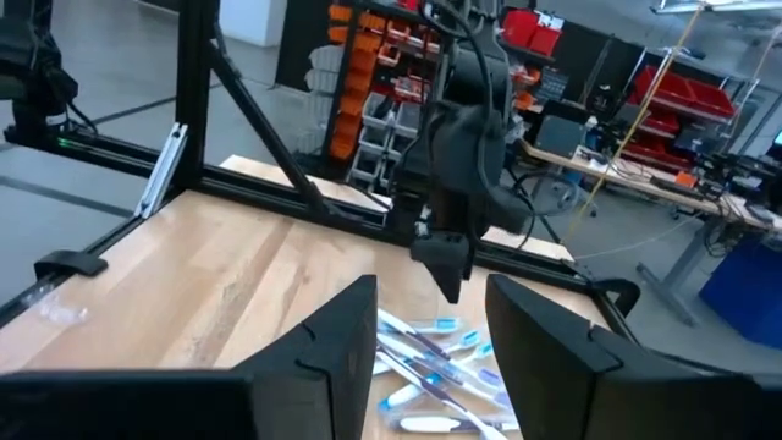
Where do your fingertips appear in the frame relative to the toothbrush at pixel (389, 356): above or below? The fingertips appear above the toothbrush at pixel (389, 356) in the frame.
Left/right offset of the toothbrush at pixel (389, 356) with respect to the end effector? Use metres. Roughly 0.016 metres left for the toothbrush at pixel (389, 356).
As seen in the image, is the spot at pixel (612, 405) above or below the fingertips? The spot at pixel (612, 405) appears below the fingertips in the image.
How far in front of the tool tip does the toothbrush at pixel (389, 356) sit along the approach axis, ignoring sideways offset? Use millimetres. 263 millimetres forward.
